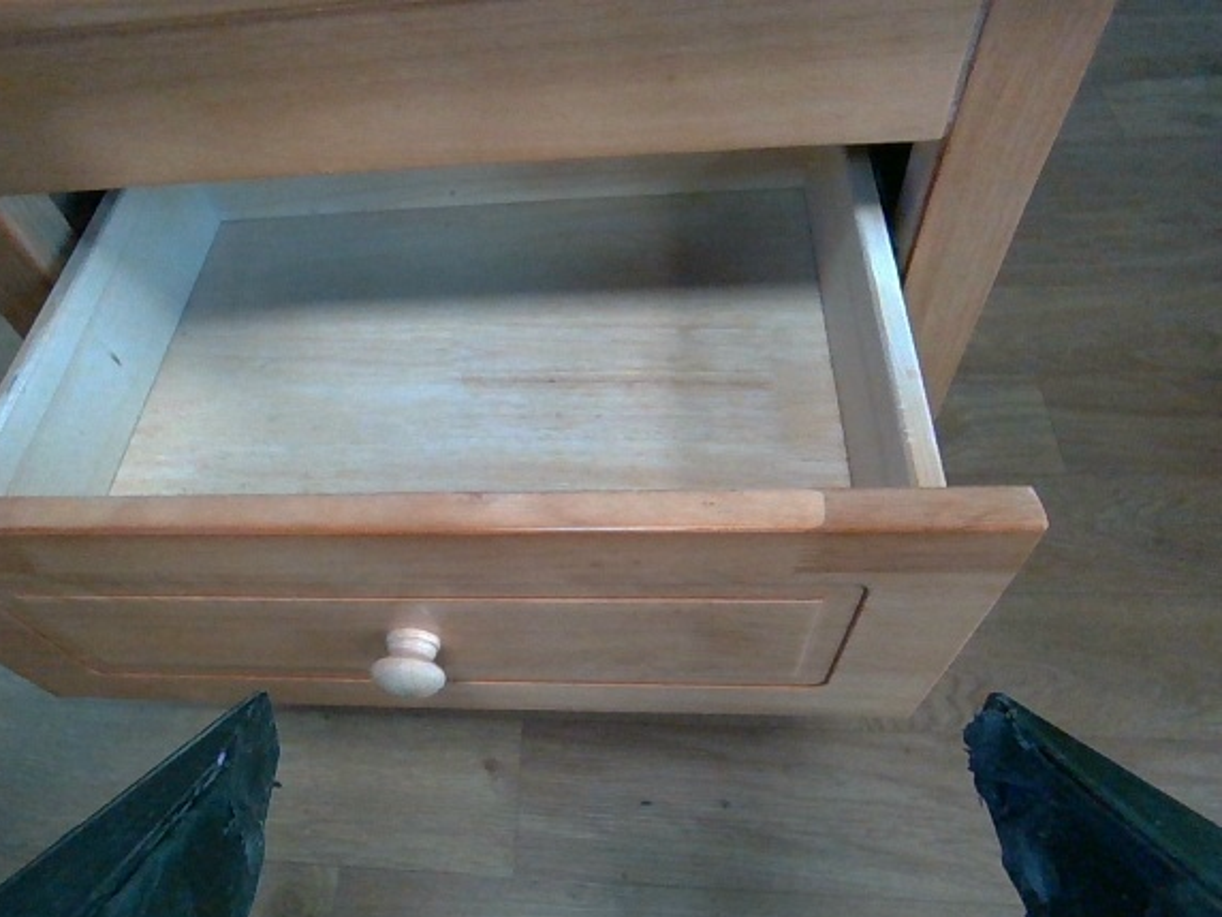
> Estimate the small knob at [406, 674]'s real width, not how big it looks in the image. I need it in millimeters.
Around 20 millimeters.
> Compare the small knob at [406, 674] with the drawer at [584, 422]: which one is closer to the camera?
The small knob.
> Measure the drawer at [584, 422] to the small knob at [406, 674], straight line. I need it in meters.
Around 0.162 meters.
